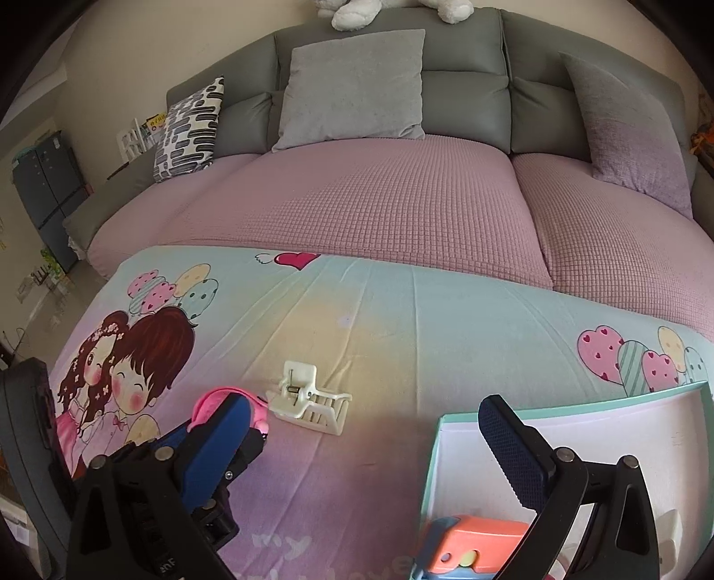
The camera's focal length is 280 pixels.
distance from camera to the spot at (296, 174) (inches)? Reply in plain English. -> From the viewpoint of this photo, the spot at (296, 174) is 18.5 in away.
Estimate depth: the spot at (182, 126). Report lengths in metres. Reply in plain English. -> In camera coordinates, the spot at (182, 126) has a depth of 0.663 m.
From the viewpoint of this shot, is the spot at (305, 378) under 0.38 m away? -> yes
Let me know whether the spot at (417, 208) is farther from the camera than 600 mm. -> no
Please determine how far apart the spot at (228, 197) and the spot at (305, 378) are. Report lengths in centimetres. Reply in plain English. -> A string stretched from the spot at (228, 197) to the spot at (305, 378) would measure 48.8 cm.
